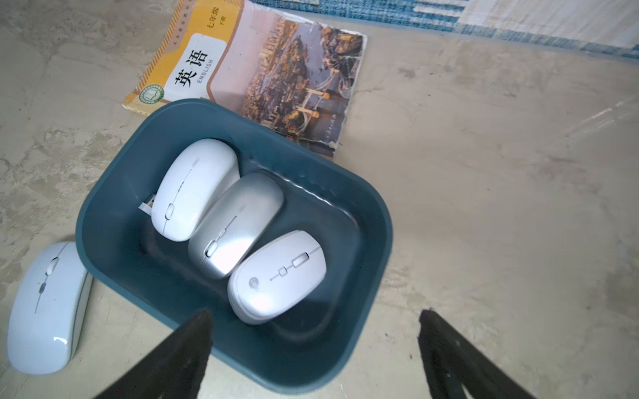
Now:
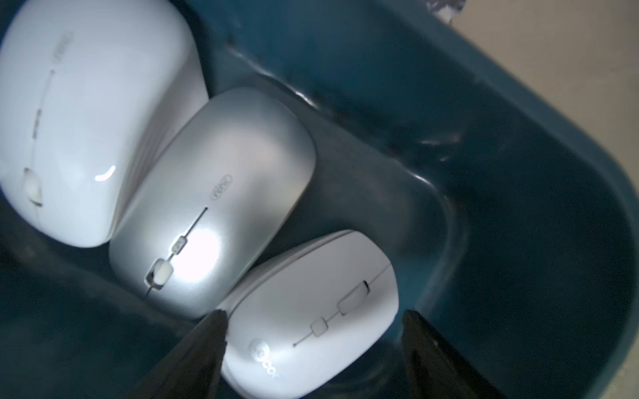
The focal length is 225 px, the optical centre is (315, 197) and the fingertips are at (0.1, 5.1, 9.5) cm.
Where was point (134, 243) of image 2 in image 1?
[203, 235]
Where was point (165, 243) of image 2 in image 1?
[217, 233]
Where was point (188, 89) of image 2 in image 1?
[232, 174]
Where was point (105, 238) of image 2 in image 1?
[188, 237]
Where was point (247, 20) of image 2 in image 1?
[257, 150]
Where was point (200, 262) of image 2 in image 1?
[229, 242]
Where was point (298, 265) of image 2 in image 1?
[272, 245]
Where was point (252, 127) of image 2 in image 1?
[256, 188]
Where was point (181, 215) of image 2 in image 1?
[224, 223]
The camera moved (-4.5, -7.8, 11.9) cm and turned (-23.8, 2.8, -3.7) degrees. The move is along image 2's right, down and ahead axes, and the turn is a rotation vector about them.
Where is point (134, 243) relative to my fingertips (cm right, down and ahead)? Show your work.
Match in image 1: (203, 235)
Lens distortion: small
With the camera's turn undone = (203, 235) rotated by (23.8, -2.8, 3.7) degrees = (187, 132)
Disparity in y = 132 − 243 = -111 px
Pixels from centre = 132 − 197 = -65 px
Depth = (focal length × move down − pixels from centre × move ahead) ÷ disparity = (225 × (-7.8) − (-65) × 11.9) ÷ (-111) = (-1755 − (-773.5)) ÷ (-111) = -981.5 ÷ (-111) = 8.8 cm
Right of the camera = (x − centre x) × depth ÷ focal length = (134 − 315) × 8.8 ÷ 225 = -7.1 cm
Down from the camera = (y − centre y) × depth ÷ focal length = (243 − 197) × 8.8 ÷ 225 = 1.8 cm
Offset = (right, down, depth) − fingertips = (-7.1, 1.8, 8.8) − (0.1, 5.1, 9.5) = (-7.2, -3.3, -0.7) cm
If I closed now, would that point be between the fingertips? no
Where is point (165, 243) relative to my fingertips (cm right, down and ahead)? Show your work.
Match in image 1: (217, 233)
Lens distortion: small
With the camera's turn undone = (217, 233) rotated by (23.8, -2.8, 3.7) degrees = (202, 130)
Disparity in y = 130 − 243 = -113 px
Pixels from centre = 130 − 197 = -67 px
Depth = (focal length × move down − pixels from centre × move ahead) ÷ disparity = (225 × (-7.8) − (-67) × 11.9) ÷ (-113) = (-1755 − (-797.3)) ÷ (-113) = -957.7 ÷ (-113) = 8.5 cm
Right of the camera = (x − centre x) × depth ÷ focal length = (165 − 315) × 8.5 ÷ 225 = -5.7 cm
Down from the camera = (y − centre y) × depth ÷ focal length = (243 − 197) × 8.5 ÷ 225 = 1.7 cm
Offset = (right, down, depth) − fingertips = (-5.7, 1.7, 8.5) − (0.1, 5.1, 9.5) = (-5.8, -3.4, -1.0) cm
If I closed now, would that point be between the fingertips? no
